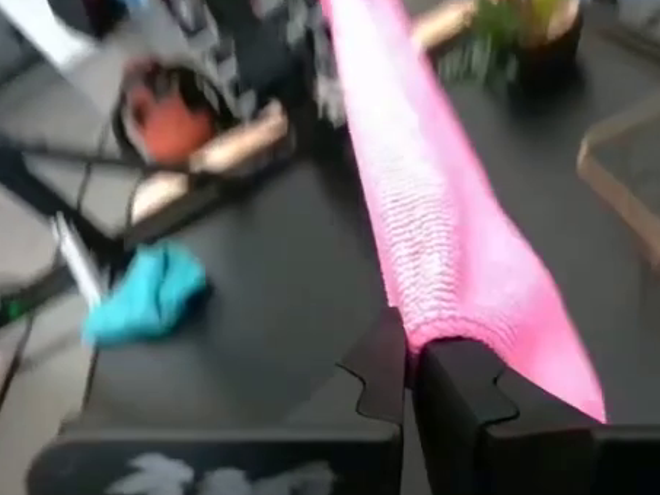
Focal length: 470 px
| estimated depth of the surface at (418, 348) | 9 cm. |
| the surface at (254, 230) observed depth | 62 cm. |
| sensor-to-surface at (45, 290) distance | 77 cm. |
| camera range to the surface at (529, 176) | 45 cm. |
